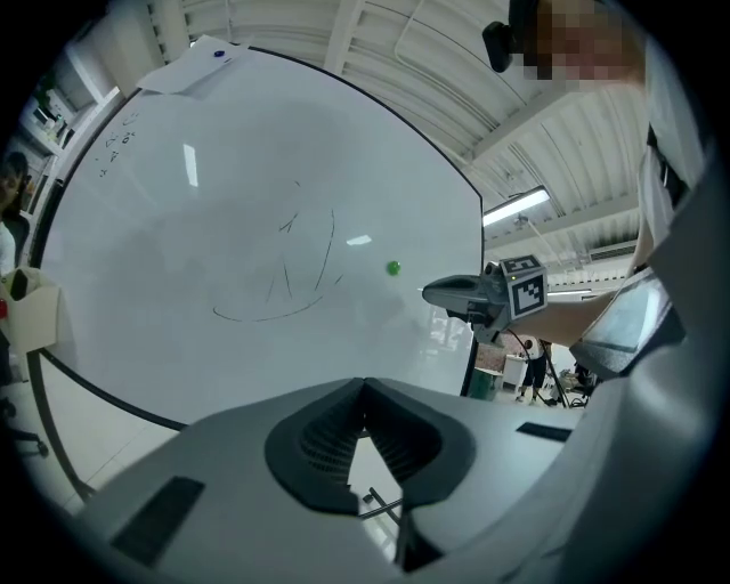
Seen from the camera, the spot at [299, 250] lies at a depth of 288 millimetres.
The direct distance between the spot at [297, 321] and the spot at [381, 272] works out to 202 millimetres.
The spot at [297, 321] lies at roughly 285 millimetres from the camera.
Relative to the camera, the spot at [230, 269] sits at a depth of 230 millimetres.
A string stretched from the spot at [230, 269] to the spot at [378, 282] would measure 278 millimetres.
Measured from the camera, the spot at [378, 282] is 371 millimetres away.
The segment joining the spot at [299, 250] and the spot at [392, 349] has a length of 296 millimetres.
